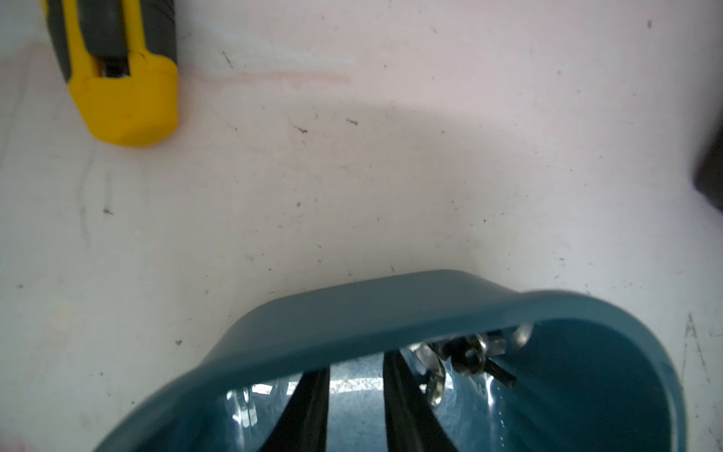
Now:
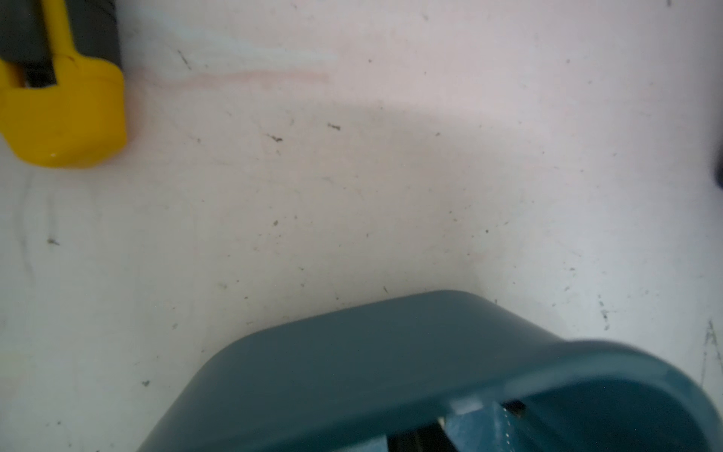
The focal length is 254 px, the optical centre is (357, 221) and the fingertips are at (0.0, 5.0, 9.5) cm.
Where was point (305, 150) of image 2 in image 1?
[326, 141]
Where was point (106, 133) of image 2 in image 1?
[164, 118]
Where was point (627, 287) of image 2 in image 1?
[612, 279]
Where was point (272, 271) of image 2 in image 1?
[294, 246]
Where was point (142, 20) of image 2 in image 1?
[194, 25]
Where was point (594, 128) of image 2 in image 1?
[582, 132]
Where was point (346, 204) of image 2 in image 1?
[360, 190]
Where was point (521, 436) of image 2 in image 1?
[513, 410]
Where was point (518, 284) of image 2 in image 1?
[512, 270]
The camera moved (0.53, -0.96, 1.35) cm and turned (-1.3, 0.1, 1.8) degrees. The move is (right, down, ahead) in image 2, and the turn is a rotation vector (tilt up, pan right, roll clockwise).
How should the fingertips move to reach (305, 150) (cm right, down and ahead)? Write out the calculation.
In image 1: (326, 141)
Lens distortion: small
With the camera's turn undone = (326, 141) rotated by (1.3, -0.1, -1.8) degrees = (323, 136)
Disparity in x = 323 - 305 = 18 px
Pixels from centre = 323 - 357 = -34 px
Depth = (focal length * move right - pixels from centre * move ahead) / disparity = (254 * 0.53 - (-34) * 1.35) / 18 = (134.62 - (-45.9)) / 18 = 180.52 / 18 = 10.0 cm
Right of the camera: about -2.1 cm
Down from the camera: about -2.6 cm
Offset = (right, down, depth) - fingertips = (-2.1, -2.6, 10.0) - (0.0, 5.0, 9.5) = (-2.1, -7.6, 0.5) cm
Between the fingers? no
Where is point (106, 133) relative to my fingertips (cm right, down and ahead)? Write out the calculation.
In image 1: (164, 118)
Lens distortion: small
With the camera's turn undone = (164, 118) rotated by (1.3, -0.1, -1.8) degrees = (158, 117)
Disparity in x = 158 - 106 = 52 px
Pixels from centre = 158 - 357 = -199 px
Depth = (focal length * move right - pixels from centre * move ahead) / disparity = (254 * 0.53 - (-199) * 1.35) / 52 = (134.62 - (-268.65)) / 52 = 403.27 / 52 = 7.8 cm
Right of the camera: about -7.7 cm
Down from the camera: about -2.5 cm
Offset = (right, down, depth) - fingertips = (-7.7, -2.5, 7.8) - (0.0, 5.0, 9.5) = (-7.7, -7.5, -1.7) cm
Between the fingers? no
